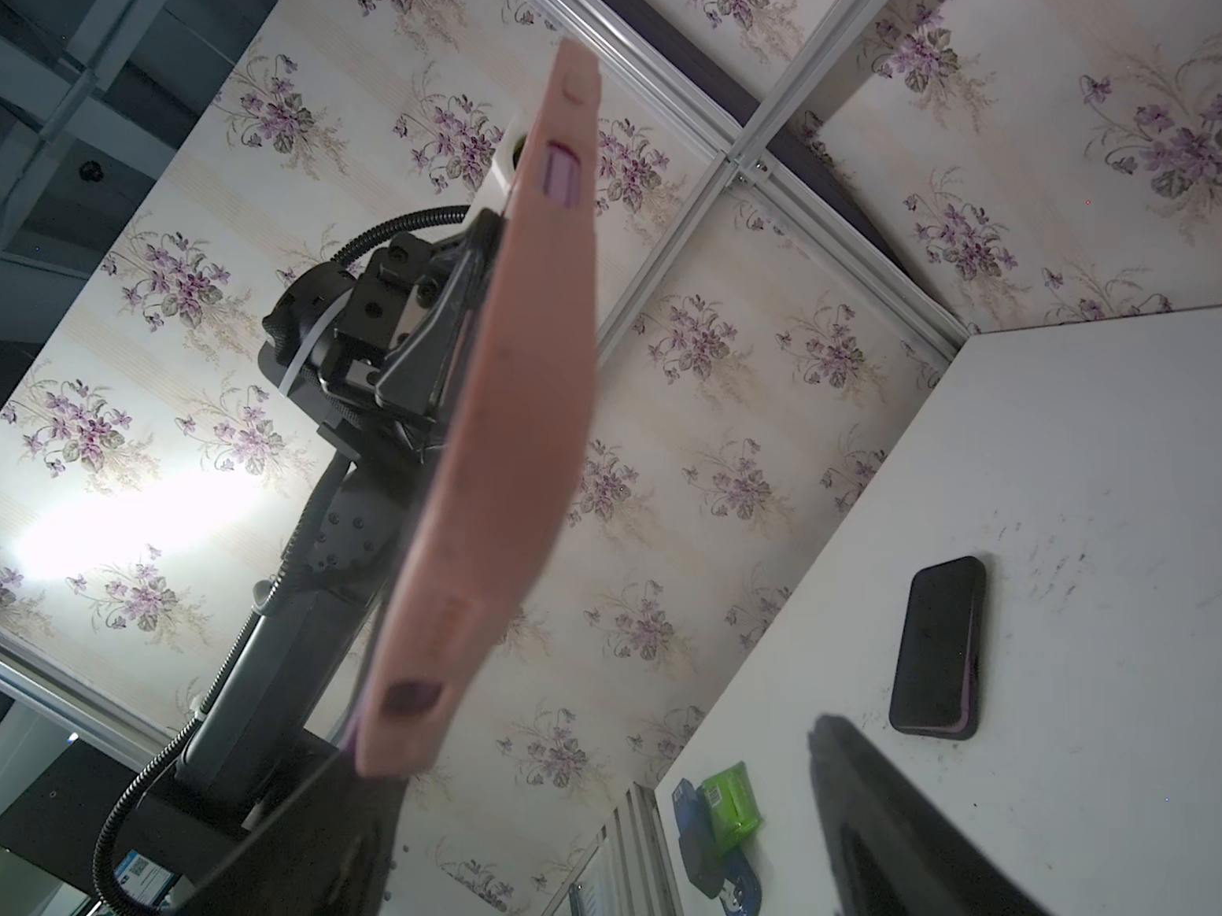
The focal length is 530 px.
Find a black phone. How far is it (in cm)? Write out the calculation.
Pixel: (934, 697)
Edge pixels: (932, 736), (942, 563)
Span in pixels = √((942 − 932)² + (736 − 563)²) = 173 px
Physical span ≈ 14.8 cm
Distance = focal length × physical span ÷ span in pixels = 530 × 14.8 ÷ 173 = 45.3 cm
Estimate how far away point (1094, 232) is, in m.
0.495
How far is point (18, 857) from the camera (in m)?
0.689
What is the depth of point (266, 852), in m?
0.064
